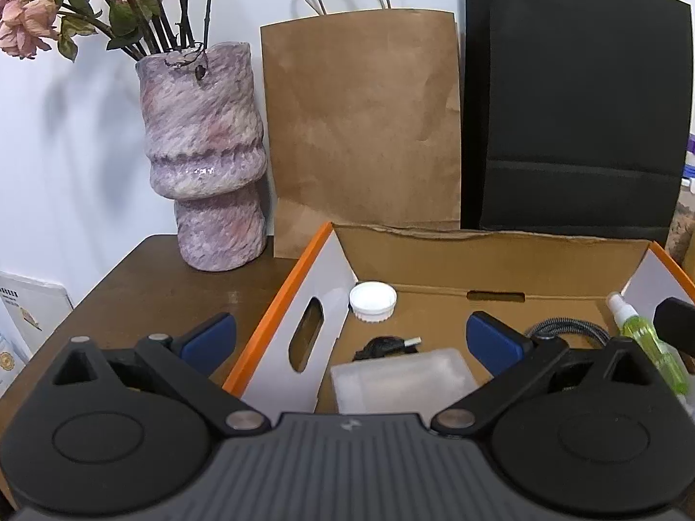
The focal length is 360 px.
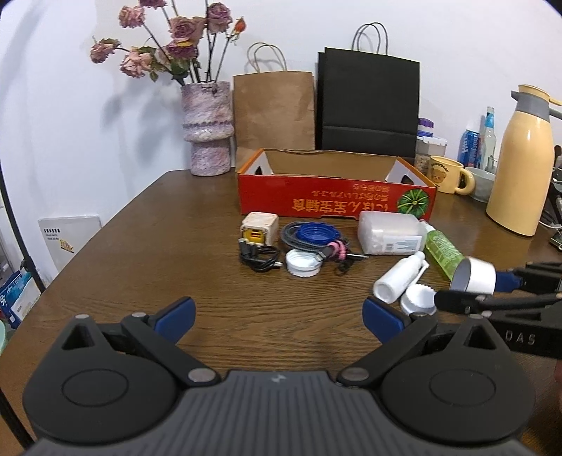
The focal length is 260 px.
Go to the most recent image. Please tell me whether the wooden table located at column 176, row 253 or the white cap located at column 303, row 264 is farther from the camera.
The wooden table.
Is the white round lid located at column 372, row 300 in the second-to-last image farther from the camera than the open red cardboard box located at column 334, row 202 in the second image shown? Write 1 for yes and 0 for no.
0
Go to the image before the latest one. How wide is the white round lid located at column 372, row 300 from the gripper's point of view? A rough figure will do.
4 centimeters.
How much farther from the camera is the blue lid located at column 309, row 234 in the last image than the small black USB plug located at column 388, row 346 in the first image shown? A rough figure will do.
9 centimeters.
